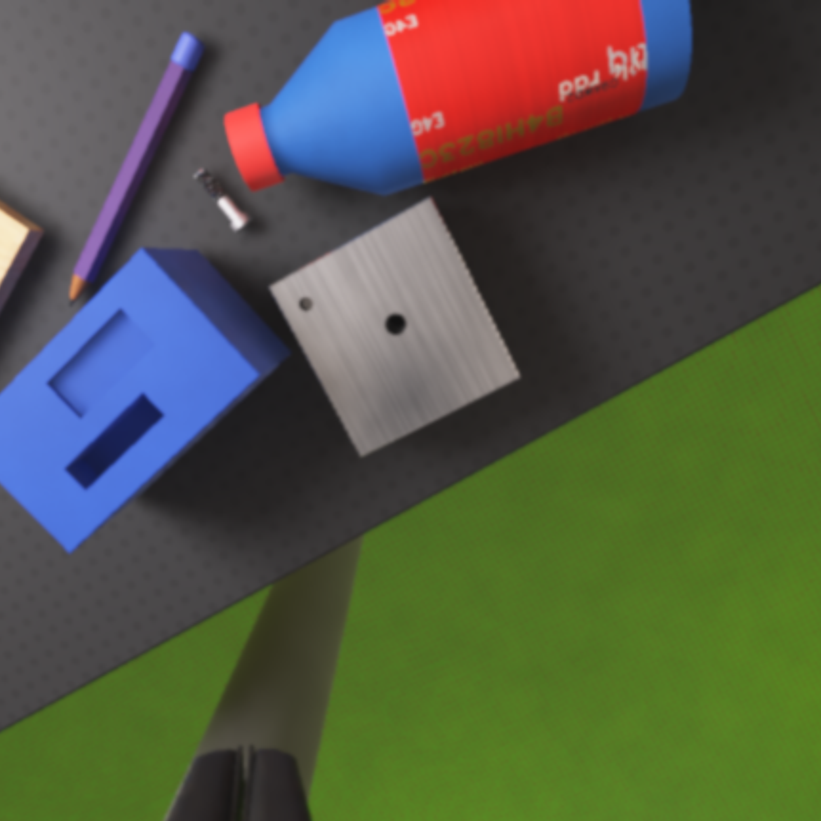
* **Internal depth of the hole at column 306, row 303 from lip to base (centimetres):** 1
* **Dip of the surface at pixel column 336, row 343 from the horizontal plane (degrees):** 0
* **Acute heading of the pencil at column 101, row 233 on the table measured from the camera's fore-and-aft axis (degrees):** 26
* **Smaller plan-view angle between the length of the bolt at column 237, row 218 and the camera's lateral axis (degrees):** 51
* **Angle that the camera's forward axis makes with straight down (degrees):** 10
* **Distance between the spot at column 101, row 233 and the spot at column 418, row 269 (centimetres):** 14
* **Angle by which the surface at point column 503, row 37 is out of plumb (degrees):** 86
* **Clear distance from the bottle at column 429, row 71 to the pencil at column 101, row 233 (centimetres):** 4
